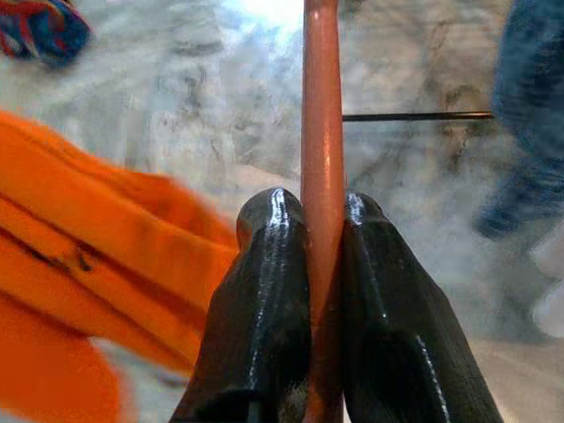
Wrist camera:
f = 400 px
Check whether the surface at (266, 68) lies at a greater depth than the surface at (442, 177). Reply YES or NO. -> YES
Check whether the surface at (469, 238) lies at a greater depth than the surface at (231, 126). Reply YES or NO. -> NO
Report the depth value at the surface at (235, 114). Give it in m. Just the number. -> 1.056
Please determine how far apart the surface at (235, 114) and the surface at (179, 78) are. Give it in m. Just the number. -> 0.260
Estimate the real-world distance between the surface at (231, 126) and the surface at (469, 238). Give it in m. Just the number. -> 0.625
I'd like the distance from the camera to the surface at (179, 78). Give it in m. Just the number. -> 1.177
Tell me the distance between the camera and the surface at (161, 150). Give it in m. Just the number. -> 1.029
Could you work out the distance between the surface at (161, 150) and the surface at (442, 177)? Give it in m. Just the number. -> 0.690
